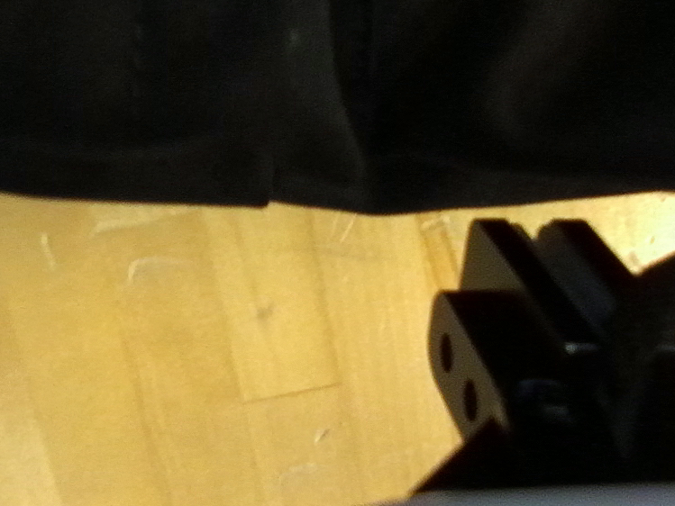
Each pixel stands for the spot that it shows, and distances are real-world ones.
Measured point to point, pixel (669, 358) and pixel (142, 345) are 165 mm apart.
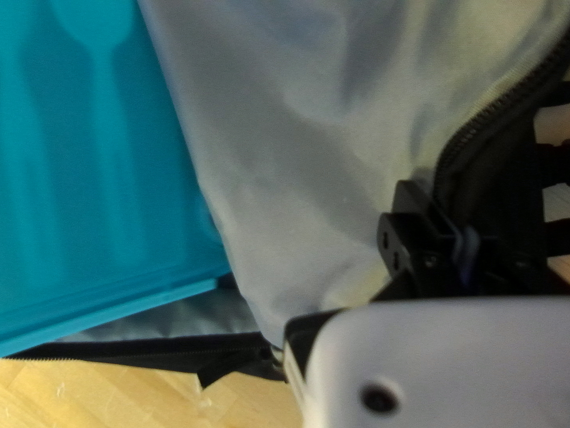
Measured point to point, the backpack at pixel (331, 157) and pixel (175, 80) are 83 mm apart.
